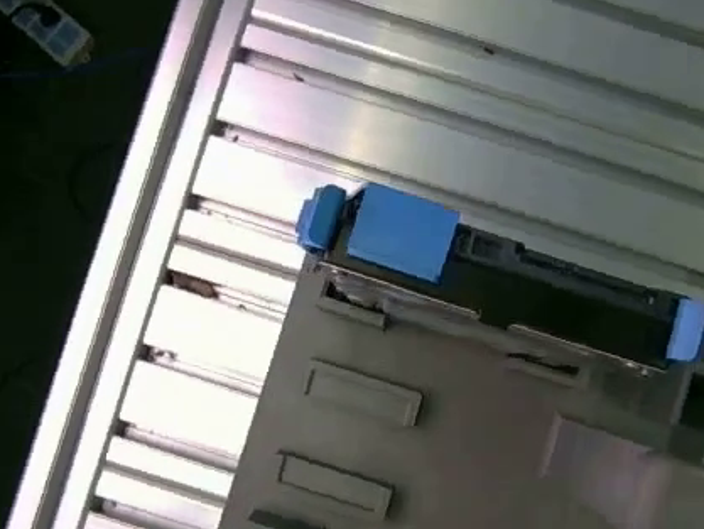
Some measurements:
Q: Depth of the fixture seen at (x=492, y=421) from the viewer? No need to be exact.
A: 0.32 m or so.
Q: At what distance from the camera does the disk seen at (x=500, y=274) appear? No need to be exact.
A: Looks like 0.18 m.
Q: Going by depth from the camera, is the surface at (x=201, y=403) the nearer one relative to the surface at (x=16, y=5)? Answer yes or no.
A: Yes.
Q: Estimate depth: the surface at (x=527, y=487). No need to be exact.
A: I'd estimate 0.31 m.
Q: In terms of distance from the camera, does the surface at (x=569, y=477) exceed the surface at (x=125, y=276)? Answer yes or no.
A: No.
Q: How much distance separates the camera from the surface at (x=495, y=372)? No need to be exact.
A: Maybe 0.32 m.
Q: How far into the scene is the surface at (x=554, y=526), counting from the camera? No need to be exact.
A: About 0.31 m.
